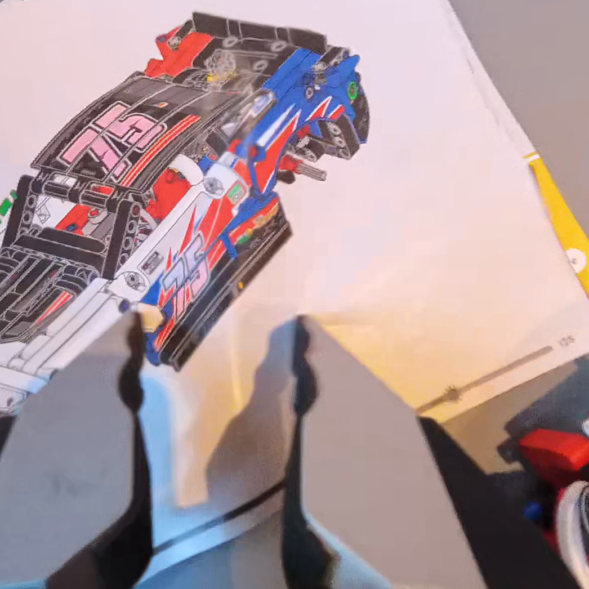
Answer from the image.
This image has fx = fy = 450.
(1) closest to cam between pixel (471,419) and pixel (361,499)?
Solution: Pixel (361,499).
(2) How far is it from pixel (361,499) over to pixel (6,445)? A rough figure will do.
Solution: About 6cm.
(3) Please tell me the depth of pixel (389,295) as seen from the camera. A rough figure will do.
Solution: Its depth is about 16cm.
(4) At what distance from the camera does pixel (556,566) appear? A rough figure will do.
Solution: Approximately 7cm.
(5) Looking at this photo, what's the depth of pixel (142,522)? A rough figure will do.
Solution: About 7cm from the camera.
(6) Distance, pixel (389,295) to pixel (556,566)? A rough figure will do.
Solution: Roughly 10cm.
(7) camera distance: pixel (103,187) less than pixel (6,445)? Yes or no?
Solution: No
